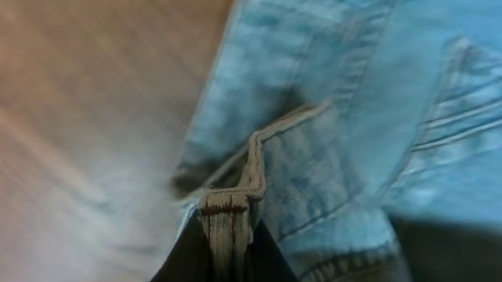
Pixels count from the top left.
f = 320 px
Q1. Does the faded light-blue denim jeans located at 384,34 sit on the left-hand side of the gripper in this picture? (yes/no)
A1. no

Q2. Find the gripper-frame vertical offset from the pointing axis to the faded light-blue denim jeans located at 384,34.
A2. up: 1.6 inches

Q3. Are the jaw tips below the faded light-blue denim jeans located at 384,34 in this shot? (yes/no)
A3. yes

